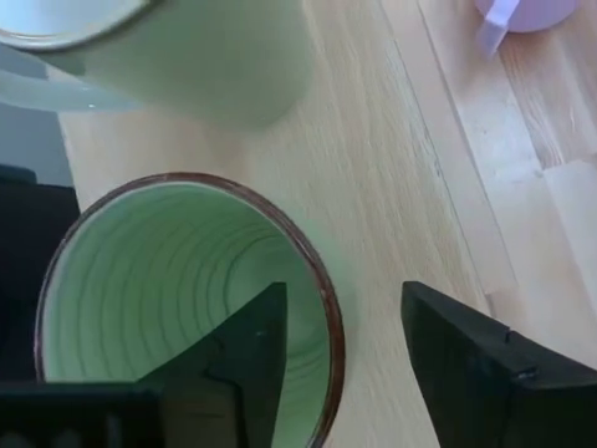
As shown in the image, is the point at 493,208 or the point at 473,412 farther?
the point at 493,208

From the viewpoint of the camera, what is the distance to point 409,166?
7.50 inches

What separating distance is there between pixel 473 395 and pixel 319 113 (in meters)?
0.161

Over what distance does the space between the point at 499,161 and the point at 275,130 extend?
200 mm

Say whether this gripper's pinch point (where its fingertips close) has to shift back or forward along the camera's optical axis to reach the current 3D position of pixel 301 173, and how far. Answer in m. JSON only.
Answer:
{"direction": "forward", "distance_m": 0.096}

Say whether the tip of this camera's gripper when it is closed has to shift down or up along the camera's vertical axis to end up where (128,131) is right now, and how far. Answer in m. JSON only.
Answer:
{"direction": "up", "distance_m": 0.073}

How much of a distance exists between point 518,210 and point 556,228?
0.030 metres

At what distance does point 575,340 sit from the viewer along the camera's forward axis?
0.295m

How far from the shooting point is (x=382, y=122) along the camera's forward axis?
0.195 metres

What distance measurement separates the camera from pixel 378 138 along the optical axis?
19.5 centimetres

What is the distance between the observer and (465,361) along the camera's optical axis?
6.9cm

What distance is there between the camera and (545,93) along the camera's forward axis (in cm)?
30.8

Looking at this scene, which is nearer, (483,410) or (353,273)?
(483,410)

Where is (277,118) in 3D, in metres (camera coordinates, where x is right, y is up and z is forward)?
(-0.011, 0.054, 0.209)

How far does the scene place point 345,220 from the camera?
0.198 meters

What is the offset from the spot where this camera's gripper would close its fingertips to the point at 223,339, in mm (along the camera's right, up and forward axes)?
(-26, -1, -37)

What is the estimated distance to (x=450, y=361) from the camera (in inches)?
2.97

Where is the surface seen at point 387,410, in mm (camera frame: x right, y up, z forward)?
(42, -88, 188)

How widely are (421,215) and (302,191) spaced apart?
5.9 centimetres

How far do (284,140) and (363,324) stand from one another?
0.329ft

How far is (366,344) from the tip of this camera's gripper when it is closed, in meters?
0.094

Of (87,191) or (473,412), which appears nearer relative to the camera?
(473,412)

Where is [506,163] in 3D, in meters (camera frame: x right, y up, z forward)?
(0.164, 0.047, 0.313)

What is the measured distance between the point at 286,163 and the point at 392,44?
7.8 centimetres

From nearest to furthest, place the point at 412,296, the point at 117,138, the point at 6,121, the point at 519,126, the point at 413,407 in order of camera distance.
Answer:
the point at 412,296, the point at 413,407, the point at 117,138, the point at 519,126, the point at 6,121

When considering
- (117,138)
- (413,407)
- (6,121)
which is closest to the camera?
(413,407)

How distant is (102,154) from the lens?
23.8 centimetres
